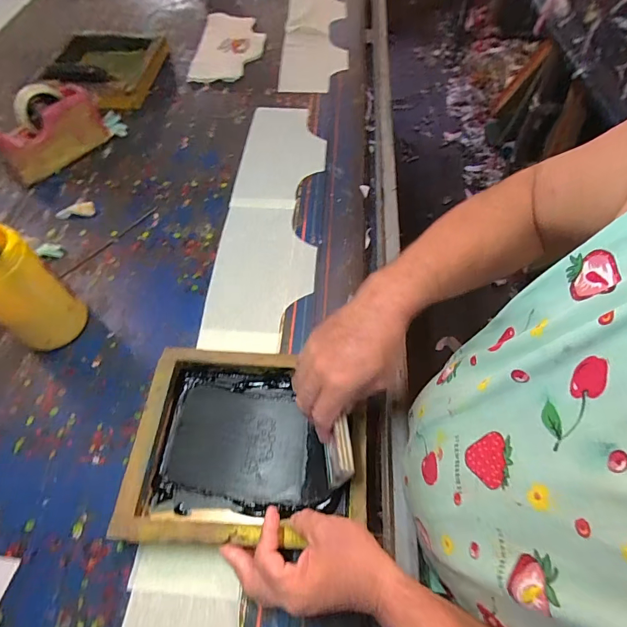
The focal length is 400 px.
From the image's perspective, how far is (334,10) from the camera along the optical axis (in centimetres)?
117.7

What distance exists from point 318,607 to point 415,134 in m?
2.389

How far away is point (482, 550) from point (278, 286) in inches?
17.62

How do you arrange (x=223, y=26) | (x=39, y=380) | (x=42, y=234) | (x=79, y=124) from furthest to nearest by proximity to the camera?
(x=223, y=26), (x=79, y=124), (x=42, y=234), (x=39, y=380)

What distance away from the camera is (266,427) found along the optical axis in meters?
0.511

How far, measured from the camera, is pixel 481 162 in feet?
6.877

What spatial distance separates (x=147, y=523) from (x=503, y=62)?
283.7 cm

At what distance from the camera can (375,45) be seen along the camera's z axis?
1.086m

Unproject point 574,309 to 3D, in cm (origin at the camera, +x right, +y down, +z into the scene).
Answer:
(19.0, -0.2, 28.1)

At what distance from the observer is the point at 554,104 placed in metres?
1.522

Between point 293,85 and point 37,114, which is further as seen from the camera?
point 293,85

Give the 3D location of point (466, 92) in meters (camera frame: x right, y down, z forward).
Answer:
(0.910, -1.303, 2.357)

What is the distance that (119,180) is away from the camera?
0.786m

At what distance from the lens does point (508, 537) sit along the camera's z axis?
28.5 centimetres

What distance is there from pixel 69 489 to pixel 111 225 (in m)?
0.449

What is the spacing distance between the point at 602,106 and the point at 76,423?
1720 mm

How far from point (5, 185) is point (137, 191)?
0.890 ft

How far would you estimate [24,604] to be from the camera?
1.382ft

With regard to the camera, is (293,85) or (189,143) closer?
(189,143)

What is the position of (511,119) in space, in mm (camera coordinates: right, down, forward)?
(922, -899, 1841)

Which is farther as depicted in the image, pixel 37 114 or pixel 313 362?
pixel 37 114

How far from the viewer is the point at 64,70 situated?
0.864 meters

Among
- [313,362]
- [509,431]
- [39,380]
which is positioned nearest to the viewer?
[509,431]
